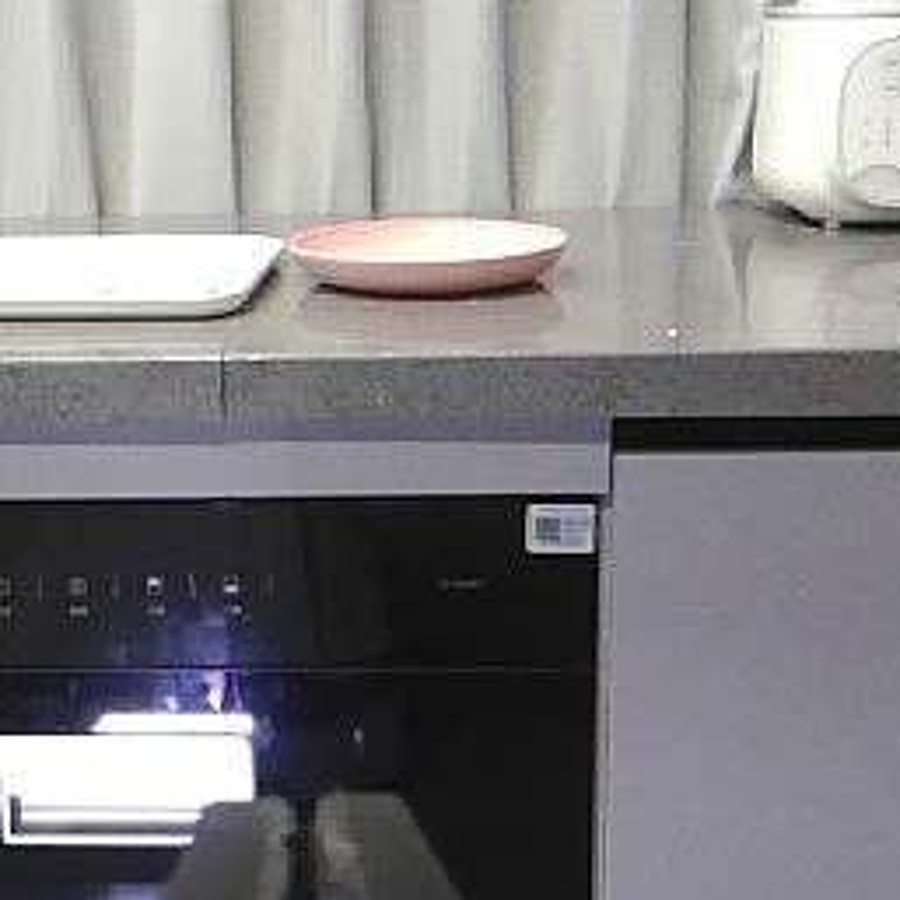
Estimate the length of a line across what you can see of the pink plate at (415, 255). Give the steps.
Actual span ≈ 18.4 cm
Edge pixels: (292, 255), (558, 255)
Span in the image = 558 - 292 = 266 px
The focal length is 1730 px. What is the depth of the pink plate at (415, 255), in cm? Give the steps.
Depth = focal length * actual span / span in the image = 1730 * 18.4 / 266 = 119.7 cm
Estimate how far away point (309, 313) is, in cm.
112.8
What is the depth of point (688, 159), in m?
1.602
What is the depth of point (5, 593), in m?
1.075
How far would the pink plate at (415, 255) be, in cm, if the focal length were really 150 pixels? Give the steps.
Depth = focal length * actual span / span in the image = 150 * 18.4 / 266 = 10.4 cm
